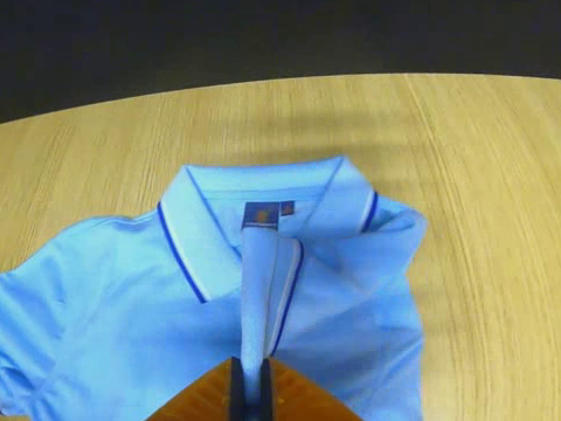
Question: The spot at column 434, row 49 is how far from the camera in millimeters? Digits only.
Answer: 328

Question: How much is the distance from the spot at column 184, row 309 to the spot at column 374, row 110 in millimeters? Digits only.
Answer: 264

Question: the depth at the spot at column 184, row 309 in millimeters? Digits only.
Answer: 252

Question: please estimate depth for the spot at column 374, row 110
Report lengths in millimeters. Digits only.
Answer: 342

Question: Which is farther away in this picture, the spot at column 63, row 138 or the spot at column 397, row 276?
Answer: spot at column 63, row 138

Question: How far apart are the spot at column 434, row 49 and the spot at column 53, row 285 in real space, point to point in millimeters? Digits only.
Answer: 444

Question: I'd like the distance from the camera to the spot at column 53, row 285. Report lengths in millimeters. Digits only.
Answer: 274

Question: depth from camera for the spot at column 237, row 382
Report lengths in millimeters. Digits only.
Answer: 123

